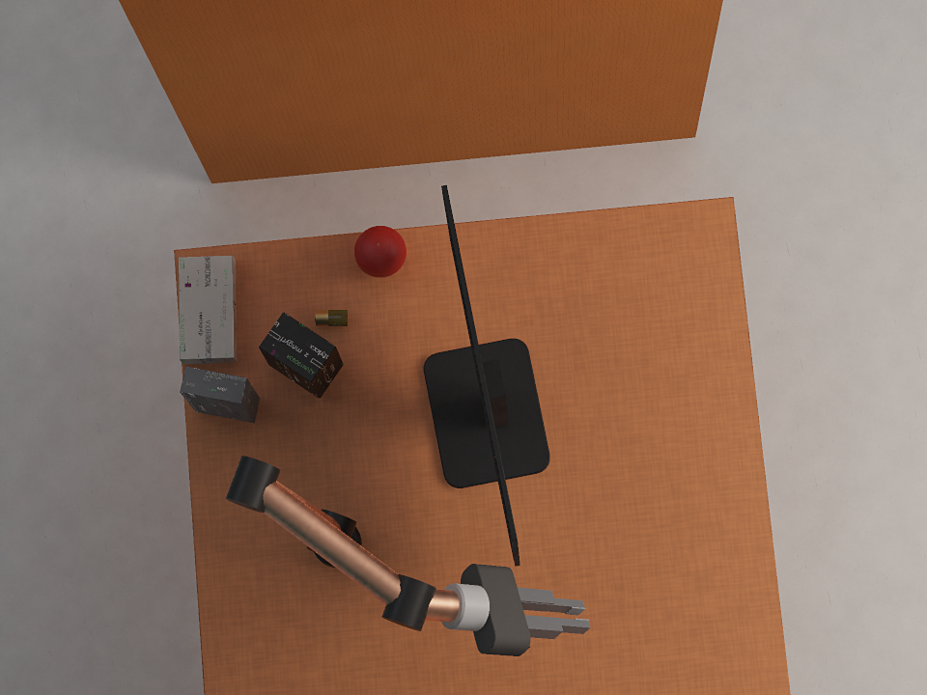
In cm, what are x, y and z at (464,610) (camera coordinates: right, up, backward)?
(0.2, -36.9, -350.3)

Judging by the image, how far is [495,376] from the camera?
368.0 cm

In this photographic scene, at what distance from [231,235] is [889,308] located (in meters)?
1.246

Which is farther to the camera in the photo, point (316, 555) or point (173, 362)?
point (173, 362)

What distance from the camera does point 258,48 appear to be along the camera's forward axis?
4011 mm

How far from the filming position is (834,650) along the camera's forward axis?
4.546 metres

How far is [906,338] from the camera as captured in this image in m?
4.656

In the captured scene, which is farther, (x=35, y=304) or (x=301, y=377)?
(x=35, y=304)

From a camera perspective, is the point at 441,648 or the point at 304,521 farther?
the point at 441,648

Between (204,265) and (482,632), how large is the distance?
0.818 meters

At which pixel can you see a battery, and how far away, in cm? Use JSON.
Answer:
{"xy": [331, 318], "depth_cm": 396.6}

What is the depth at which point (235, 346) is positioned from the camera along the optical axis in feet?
13.013

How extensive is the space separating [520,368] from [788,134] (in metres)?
1.040

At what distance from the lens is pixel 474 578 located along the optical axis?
3570 mm

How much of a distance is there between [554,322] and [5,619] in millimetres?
1292

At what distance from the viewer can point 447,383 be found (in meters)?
3.955

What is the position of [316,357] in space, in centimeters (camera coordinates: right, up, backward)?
(-22.6, -1.6, -383.1)

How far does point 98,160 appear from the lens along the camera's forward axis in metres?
4.778
